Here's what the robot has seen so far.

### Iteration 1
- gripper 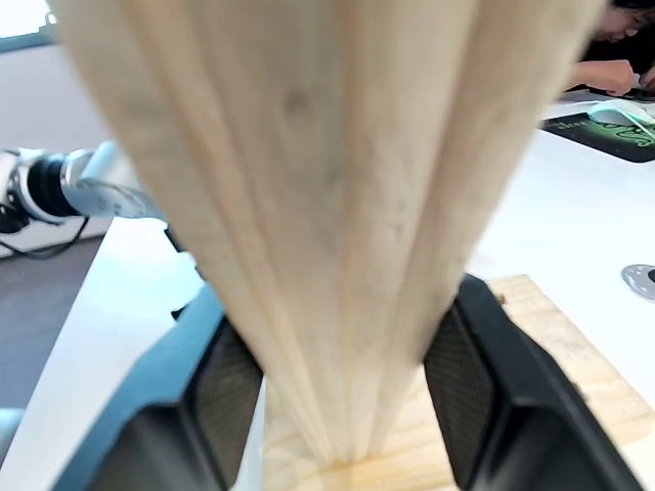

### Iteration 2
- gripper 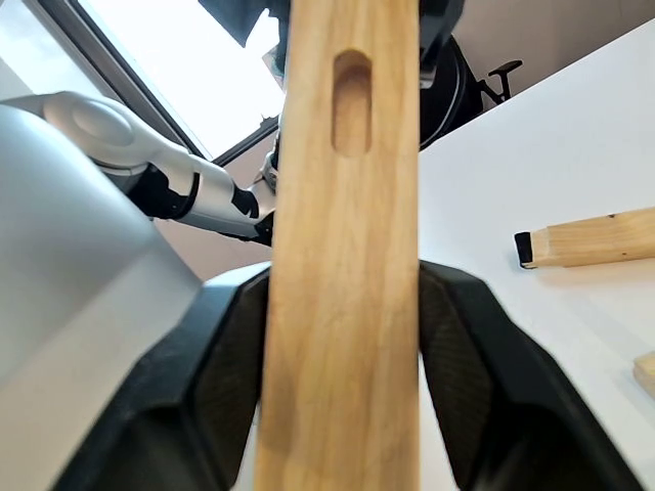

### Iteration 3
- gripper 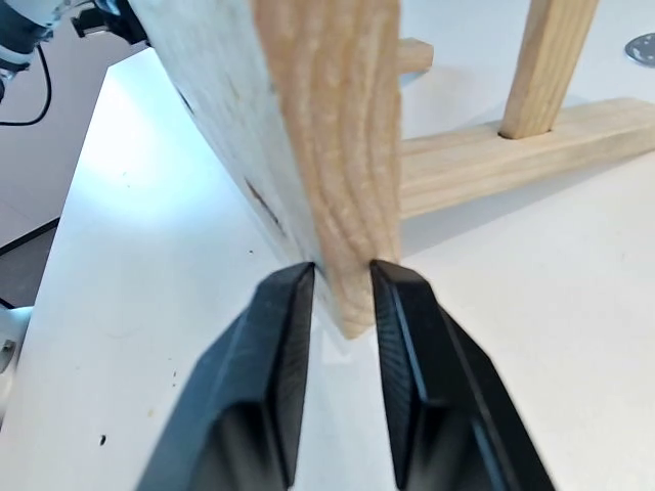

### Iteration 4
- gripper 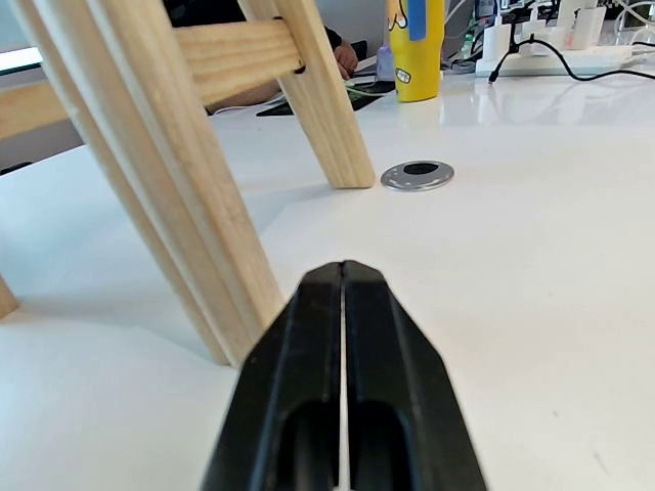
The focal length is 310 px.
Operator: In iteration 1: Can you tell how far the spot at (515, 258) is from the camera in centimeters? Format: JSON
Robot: {"answer_cm": 29.3}
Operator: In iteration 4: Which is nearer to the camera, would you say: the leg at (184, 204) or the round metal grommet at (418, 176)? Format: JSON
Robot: {"answer": "leg"}
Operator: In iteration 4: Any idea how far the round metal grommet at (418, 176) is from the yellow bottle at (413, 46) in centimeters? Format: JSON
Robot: {"answer_cm": 32.4}
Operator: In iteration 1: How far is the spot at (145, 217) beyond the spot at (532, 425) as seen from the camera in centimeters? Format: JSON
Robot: {"answer_cm": 23.4}
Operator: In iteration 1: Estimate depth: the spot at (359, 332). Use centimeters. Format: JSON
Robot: {"answer_cm": 6.3}
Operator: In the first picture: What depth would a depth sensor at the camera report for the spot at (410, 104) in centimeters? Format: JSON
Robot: {"answer_cm": 3.8}
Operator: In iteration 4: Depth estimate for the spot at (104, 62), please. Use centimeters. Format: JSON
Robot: {"answer_cm": 8.1}
